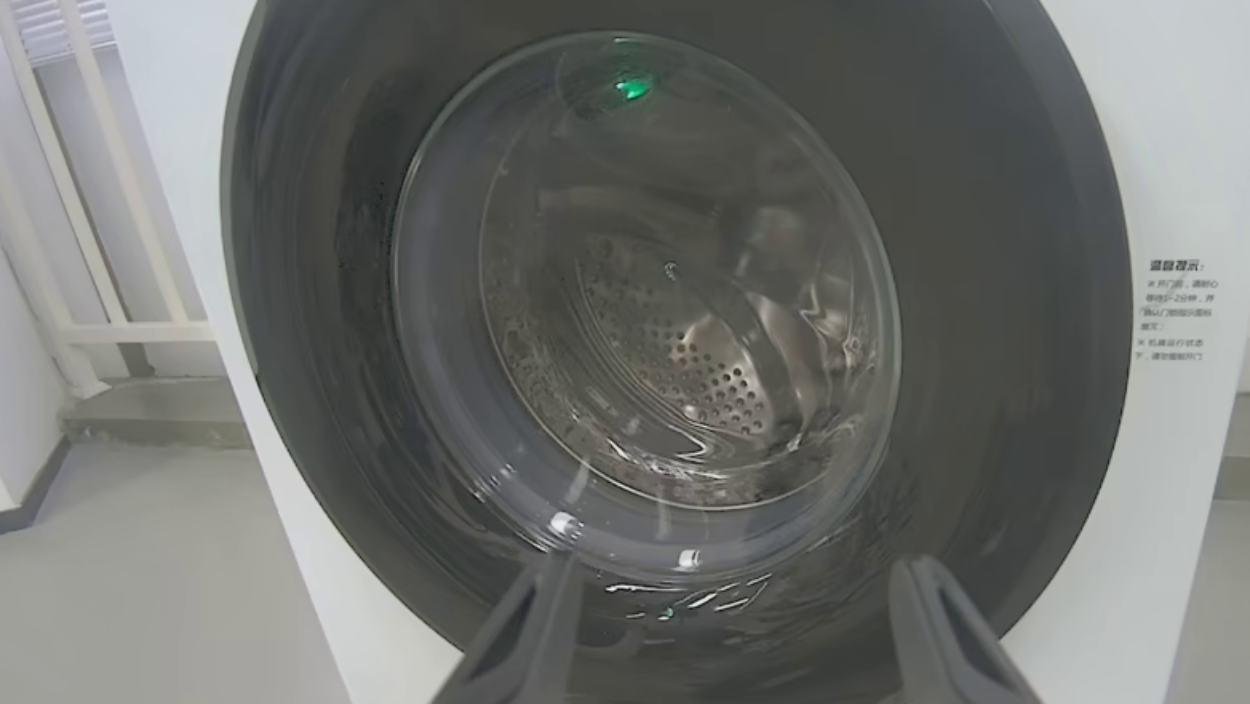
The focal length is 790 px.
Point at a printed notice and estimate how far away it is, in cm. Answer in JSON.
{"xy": [1178, 295], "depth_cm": 33.5}
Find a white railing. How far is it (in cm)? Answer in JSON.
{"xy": [147, 332], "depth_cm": 153.4}
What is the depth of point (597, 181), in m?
0.410
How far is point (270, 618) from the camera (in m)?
0.982
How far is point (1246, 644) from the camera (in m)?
0.810
